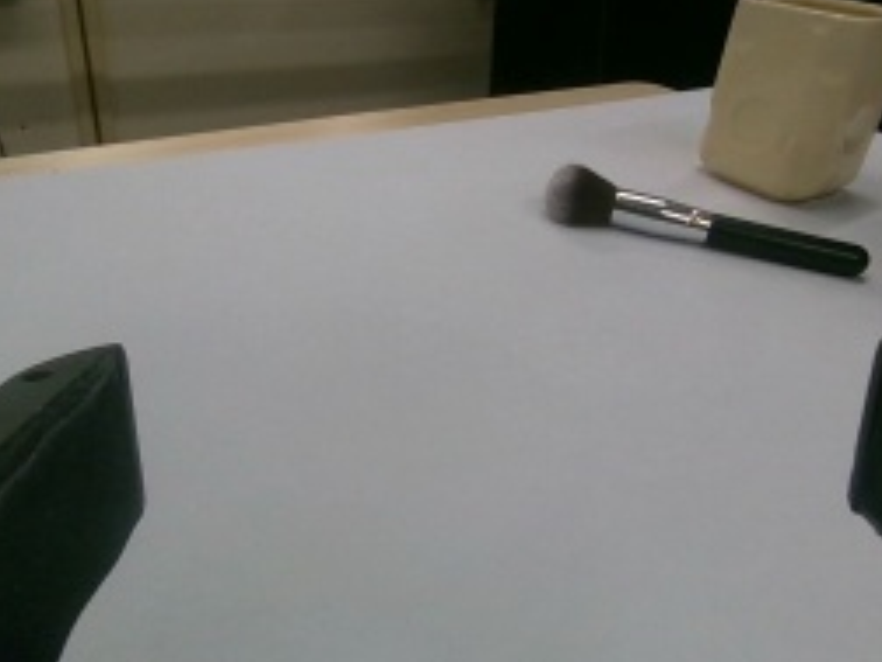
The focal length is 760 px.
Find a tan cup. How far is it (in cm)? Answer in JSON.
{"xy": [813, 47], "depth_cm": 41.7}
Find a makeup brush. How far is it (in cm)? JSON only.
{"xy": [586, 201], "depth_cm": 40.3}
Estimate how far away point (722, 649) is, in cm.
19.3
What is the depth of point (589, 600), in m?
0.203
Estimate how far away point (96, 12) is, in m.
1.393
